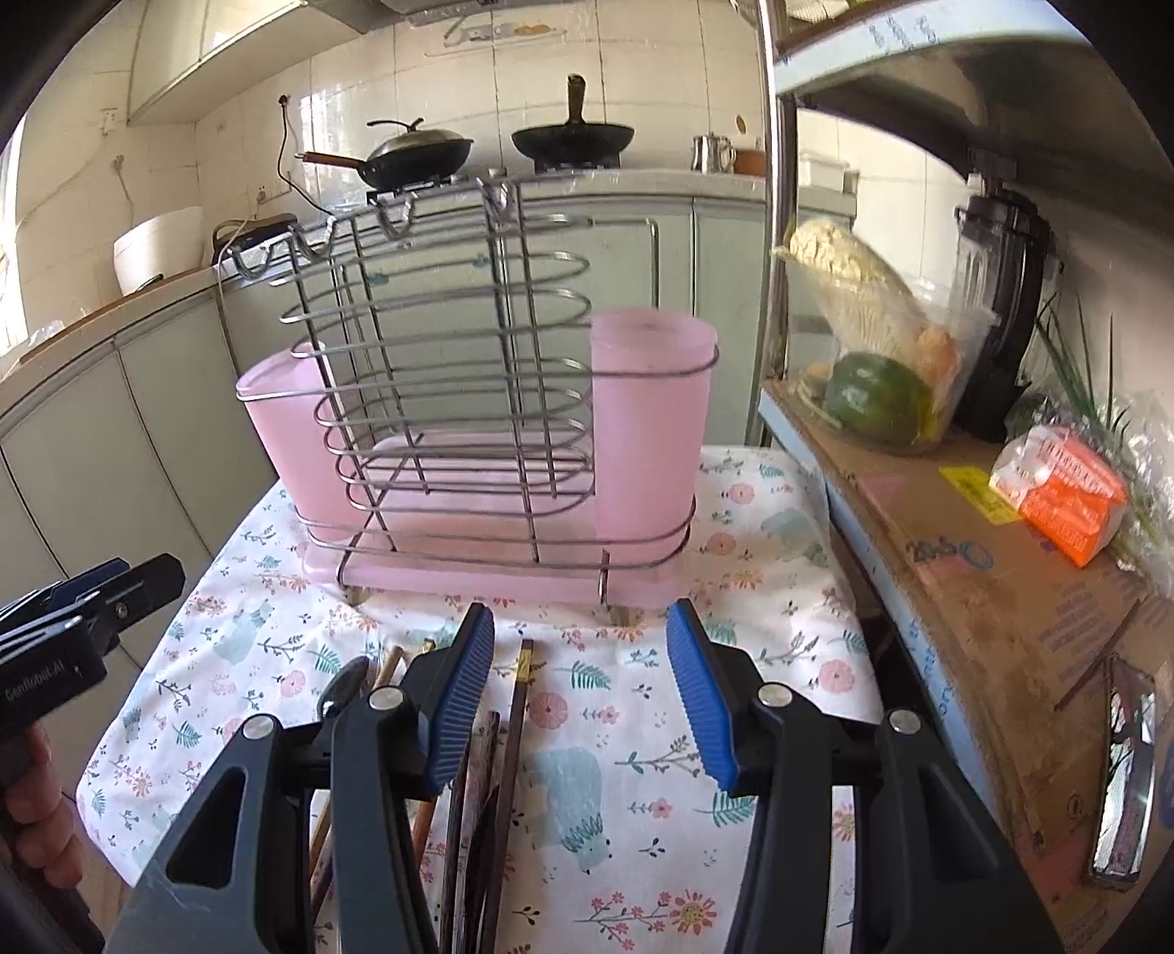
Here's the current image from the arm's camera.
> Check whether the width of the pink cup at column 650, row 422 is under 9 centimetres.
yes
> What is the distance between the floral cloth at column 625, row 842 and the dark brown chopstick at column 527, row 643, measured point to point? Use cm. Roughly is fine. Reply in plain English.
The Euclidean distance from the floral cloth at column 625, row 842 to the dark brown chopstick at column 527, row 643 measures 13 centimetres.
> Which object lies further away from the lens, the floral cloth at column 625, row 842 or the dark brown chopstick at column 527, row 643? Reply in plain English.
Depth comparison of the floral cloth at column 625, row 842 and the dark brown chopstick at column 527, row 643: the farther is the dark brown chopstick.
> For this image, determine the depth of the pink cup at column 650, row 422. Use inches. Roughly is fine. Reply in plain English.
The pink cup at column 650, row 422 has a depth from the camera of 8 inches.
